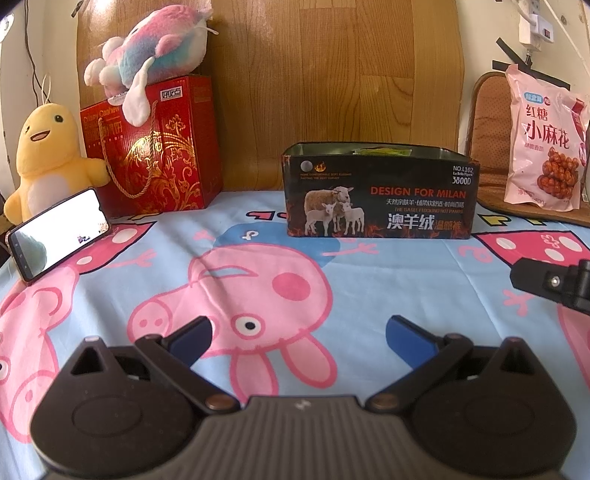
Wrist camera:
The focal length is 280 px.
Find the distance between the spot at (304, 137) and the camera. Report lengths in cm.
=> The spot at (304, 137) sits about 43.6 cm away.
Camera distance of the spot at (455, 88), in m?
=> Somewhere near 0.346 m.
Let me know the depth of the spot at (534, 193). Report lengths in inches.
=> The depth is 12.7 in.
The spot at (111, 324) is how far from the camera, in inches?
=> The spot at (111, 324) sits about 6.8 in away.
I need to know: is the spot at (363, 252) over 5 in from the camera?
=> Yes.
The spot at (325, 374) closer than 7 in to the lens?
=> Yes.
